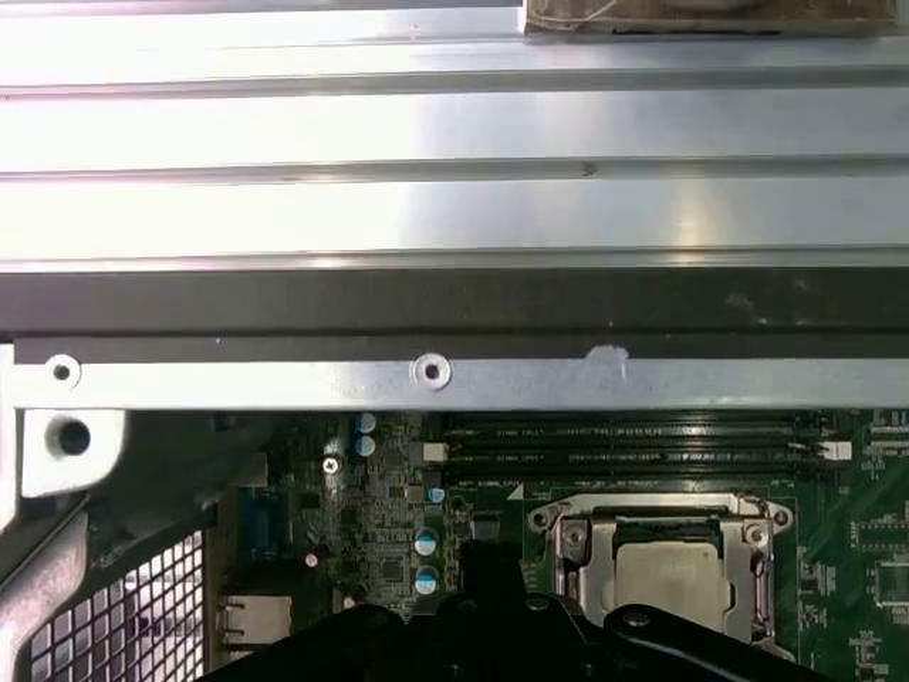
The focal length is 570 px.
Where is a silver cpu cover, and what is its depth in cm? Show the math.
Position in the image: (686, 554)
Edge pixels: (554, 562), (771, 574)
Size in the image = sqrt((771 - 554)^2 + (574 - 562)^2) = 217 px
Physical size ≈ 8.2 cm
Depth = focal length * physical size / size in the image = 570 * 8.2 / 217 = 21.5 cm
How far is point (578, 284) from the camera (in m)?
0.07
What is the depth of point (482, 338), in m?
0.07
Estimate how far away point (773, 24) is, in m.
0.24
